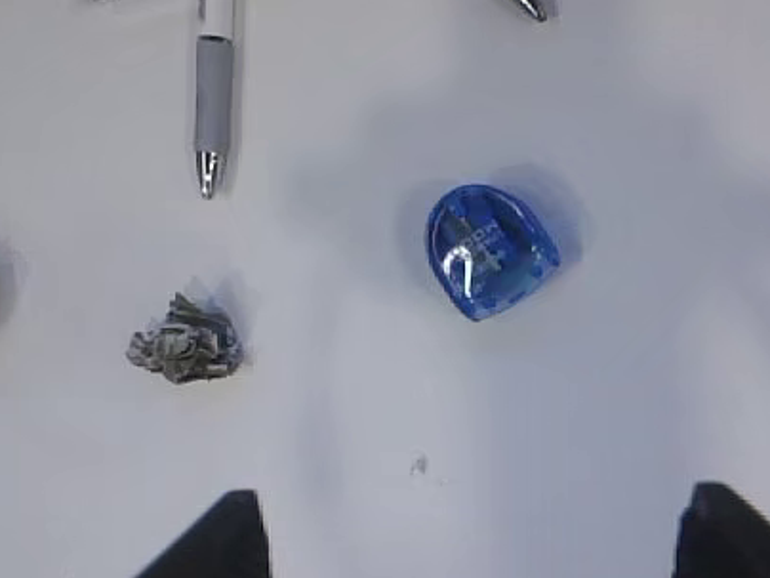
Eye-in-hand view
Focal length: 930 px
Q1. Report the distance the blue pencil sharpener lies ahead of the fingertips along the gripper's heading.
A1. It's 175 millimetres.

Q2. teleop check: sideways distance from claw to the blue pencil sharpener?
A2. Probably 13 millimetres to the right.

